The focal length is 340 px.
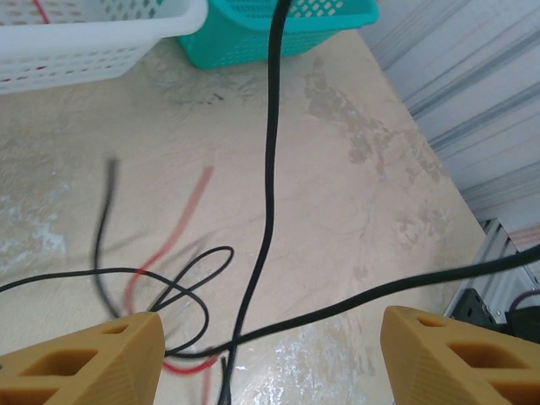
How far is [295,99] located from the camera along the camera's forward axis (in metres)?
0.44

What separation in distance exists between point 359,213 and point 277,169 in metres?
0.13

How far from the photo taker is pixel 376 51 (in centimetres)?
66.0

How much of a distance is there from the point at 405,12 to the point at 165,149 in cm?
53.3

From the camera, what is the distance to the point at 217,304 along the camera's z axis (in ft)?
0.94

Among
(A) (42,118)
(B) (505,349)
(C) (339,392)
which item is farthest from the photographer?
(C) (339,392)

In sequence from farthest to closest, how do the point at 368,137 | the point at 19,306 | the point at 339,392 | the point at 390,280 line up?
1. the point at 368,137
2. the point at 390,280
3. the point at 339,392
4. the point at 19,306

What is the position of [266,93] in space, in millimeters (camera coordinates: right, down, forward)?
(-4, -133, 413)

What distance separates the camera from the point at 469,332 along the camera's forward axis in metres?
0.07

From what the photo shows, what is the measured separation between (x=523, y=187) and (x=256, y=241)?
0.53m

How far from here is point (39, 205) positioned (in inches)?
9.46

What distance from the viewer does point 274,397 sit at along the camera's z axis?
0.29 m

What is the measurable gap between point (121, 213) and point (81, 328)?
0.289ft

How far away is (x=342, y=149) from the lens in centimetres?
45.5

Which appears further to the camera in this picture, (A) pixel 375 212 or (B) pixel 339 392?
(A) pixel 375 212

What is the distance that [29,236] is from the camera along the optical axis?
0.23 meters

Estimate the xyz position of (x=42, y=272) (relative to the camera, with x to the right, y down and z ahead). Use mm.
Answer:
(-155, 48, 228)

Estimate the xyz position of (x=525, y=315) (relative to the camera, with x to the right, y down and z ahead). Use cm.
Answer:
(26.7, 11.8, 35.3)

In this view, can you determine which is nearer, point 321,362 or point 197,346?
point 197,346

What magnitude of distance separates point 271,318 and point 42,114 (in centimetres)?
25.7

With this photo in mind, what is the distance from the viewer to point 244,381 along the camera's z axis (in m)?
0.28

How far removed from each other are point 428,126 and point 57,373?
70.3cm

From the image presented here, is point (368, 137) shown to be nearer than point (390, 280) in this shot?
No
